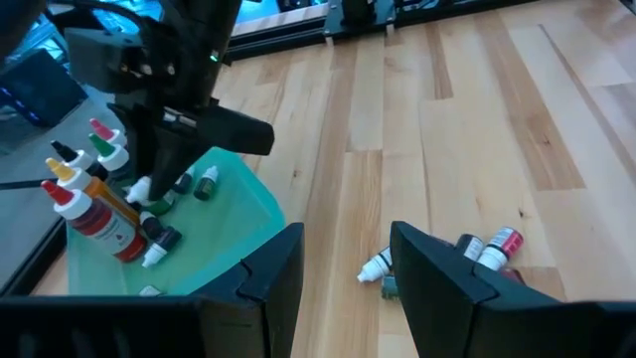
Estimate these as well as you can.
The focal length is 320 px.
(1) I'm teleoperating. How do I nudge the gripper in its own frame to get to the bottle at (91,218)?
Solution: 23.3 centimetres left, 8.4 centimetres down, 18.2 centimetres forward
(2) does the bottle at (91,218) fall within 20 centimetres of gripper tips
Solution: No
